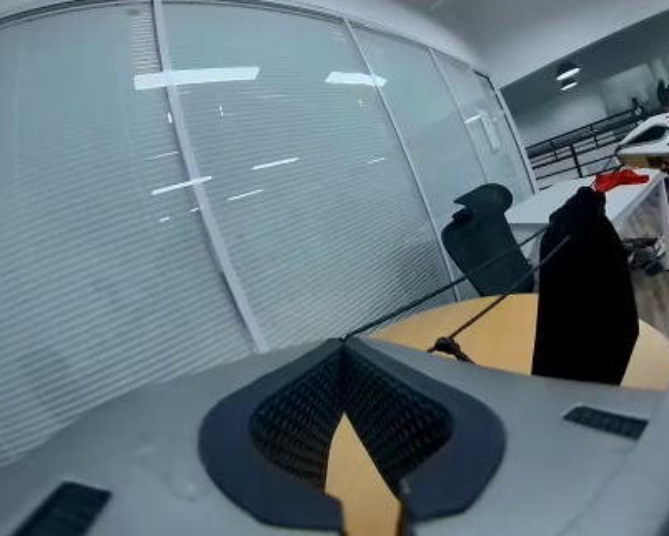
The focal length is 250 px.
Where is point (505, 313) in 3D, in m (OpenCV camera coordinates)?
(0.543, 0.165, 0.731)

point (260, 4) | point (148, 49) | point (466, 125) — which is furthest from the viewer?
point (466, 125)

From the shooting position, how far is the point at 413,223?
50.39 inches

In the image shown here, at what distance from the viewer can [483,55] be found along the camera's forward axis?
2.617 metres

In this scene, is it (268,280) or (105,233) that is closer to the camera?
(105,233)

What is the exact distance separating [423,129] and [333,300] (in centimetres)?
126.3

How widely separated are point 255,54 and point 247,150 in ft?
1.557

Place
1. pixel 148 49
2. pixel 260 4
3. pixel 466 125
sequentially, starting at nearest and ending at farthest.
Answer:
pixel 148 49 < pixel 260 4 < pixel 466 125

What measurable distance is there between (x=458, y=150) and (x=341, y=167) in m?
1.238

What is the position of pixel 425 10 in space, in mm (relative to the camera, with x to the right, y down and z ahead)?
(1038, -2782, 1788)

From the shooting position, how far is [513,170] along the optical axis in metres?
2.571

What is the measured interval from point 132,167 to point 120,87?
0.296m

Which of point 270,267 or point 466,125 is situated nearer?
point 270,267

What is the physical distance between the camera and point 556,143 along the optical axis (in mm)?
3152

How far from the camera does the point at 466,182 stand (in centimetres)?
169.7

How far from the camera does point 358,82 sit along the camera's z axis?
3.659ft

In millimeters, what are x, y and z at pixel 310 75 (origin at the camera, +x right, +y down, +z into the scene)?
(-114, -877, 939)

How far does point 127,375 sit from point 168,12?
1.297 m

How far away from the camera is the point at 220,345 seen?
0.743 meters

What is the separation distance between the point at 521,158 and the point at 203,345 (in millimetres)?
4302

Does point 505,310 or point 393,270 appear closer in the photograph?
point 505,310

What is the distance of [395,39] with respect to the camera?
1.385 meters

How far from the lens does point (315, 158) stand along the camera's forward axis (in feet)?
3.110
